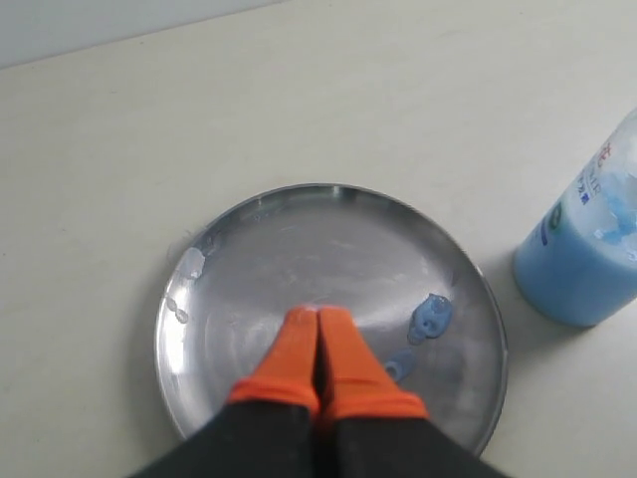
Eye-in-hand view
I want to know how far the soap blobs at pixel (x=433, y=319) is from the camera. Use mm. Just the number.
380

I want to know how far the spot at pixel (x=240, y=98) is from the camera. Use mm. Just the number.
517

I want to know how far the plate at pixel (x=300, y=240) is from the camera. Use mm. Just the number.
416

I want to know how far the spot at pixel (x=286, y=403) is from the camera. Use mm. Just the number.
76

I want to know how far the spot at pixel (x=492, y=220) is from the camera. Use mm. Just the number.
443

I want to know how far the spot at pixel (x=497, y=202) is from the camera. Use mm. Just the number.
455

